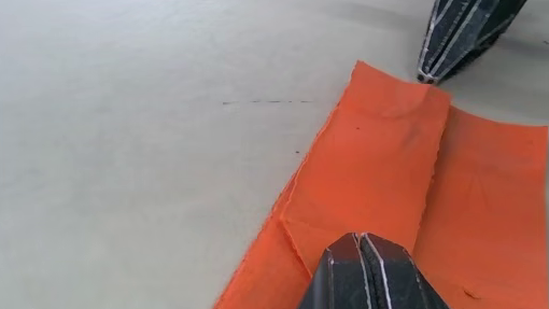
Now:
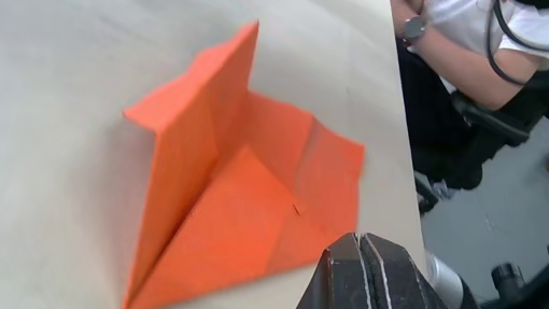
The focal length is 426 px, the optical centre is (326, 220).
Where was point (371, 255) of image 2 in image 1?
on the gripper
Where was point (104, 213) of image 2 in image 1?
out of view
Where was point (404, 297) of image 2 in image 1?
on the gripper
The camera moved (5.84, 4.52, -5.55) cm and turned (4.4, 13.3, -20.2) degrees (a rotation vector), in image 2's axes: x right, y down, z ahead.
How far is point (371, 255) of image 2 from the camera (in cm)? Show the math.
Match in image 1: it moves with the camera, so can't triangulate
Depth by eye ≈ 7.7 cm
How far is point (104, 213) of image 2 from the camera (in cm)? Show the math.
Match in image 1: out of view, so can't triangulate
Depth by eye ≈ 14.4 cm
